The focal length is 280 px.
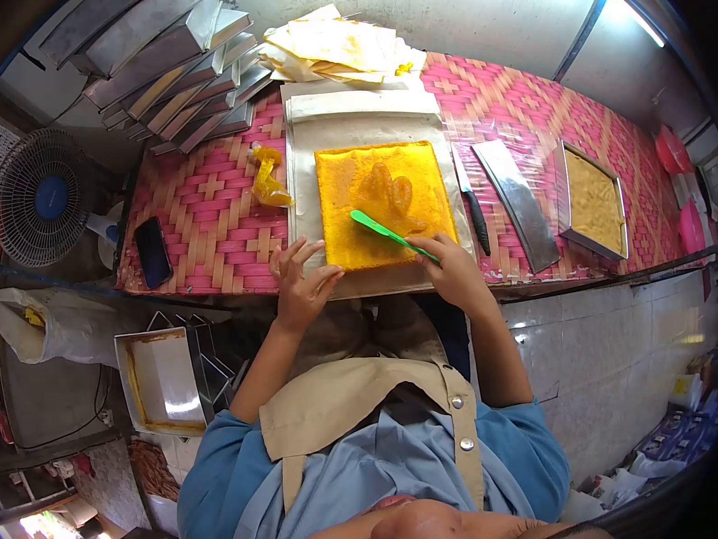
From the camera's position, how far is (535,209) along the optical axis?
46.9 centimetres

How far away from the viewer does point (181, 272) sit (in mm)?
449

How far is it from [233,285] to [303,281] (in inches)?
6.32

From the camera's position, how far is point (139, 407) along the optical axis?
0.439m

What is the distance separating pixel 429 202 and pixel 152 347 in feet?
2.126

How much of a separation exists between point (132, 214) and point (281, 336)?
47.5cm

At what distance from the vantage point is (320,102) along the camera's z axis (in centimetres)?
46.0

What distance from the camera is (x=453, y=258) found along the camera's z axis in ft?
1.133

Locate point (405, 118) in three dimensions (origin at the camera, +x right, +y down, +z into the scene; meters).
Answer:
(0.099, -0.295, 0.482)

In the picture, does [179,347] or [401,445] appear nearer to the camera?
[401,445]

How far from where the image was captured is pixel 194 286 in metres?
0.445

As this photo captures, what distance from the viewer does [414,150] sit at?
18.04 inches

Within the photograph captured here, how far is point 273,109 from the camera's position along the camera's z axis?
51.2cm

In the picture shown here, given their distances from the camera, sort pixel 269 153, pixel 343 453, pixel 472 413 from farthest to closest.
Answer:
pixel 269 153, pixel 472 413, pixel 343 453

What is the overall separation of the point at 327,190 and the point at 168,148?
42.8 cm

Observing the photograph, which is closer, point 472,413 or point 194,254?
point 472,413

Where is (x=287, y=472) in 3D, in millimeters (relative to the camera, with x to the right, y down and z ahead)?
(-57, 179, 187)

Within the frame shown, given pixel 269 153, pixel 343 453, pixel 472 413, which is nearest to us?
pixel 343 453

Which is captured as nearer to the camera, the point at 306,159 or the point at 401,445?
the point at 401,445

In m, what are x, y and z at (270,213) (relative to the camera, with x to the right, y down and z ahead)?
(-0.157, -0.100, 0.465)

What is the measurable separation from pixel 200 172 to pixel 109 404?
4.502 feet

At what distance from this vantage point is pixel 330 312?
512 mm

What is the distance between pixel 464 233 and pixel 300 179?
1.010 feet
